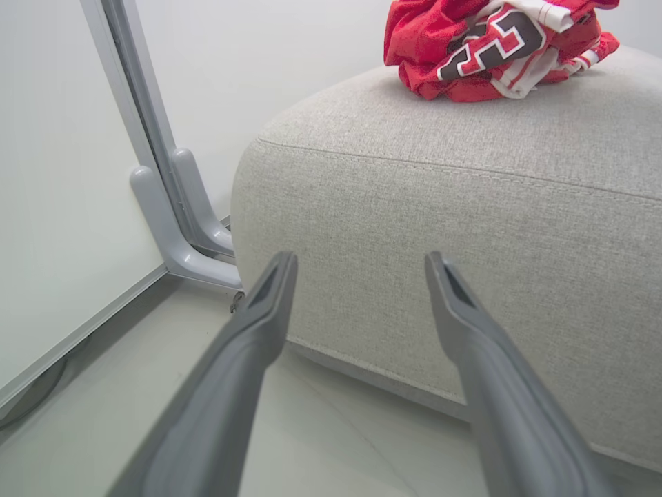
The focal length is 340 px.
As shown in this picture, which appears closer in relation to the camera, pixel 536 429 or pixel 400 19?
pixel 536 429

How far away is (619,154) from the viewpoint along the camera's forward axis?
19.3 cm

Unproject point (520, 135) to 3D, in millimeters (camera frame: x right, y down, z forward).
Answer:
(136, -81, 223)

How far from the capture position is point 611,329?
0.198m

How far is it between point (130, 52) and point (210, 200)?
0.265 m

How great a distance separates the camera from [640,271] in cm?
17.9

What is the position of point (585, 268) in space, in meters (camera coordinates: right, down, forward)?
(0.160, 0.013, 0.193)

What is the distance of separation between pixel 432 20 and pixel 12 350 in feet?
1.882

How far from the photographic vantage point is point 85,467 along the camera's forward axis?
1.371 feet

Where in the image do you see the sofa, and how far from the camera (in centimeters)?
(549, 242), 20.0 centimeters

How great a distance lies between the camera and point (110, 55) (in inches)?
17.58

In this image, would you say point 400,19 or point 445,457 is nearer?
point 400,19

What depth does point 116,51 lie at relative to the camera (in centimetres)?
45.3

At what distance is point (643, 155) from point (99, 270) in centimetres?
61.6

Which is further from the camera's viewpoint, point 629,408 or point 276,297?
point 629,408

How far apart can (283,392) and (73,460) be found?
255 millimetres

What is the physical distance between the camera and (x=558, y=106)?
0.242 metres

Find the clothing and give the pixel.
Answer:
(487, 48)

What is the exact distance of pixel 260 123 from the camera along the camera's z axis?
728 mm
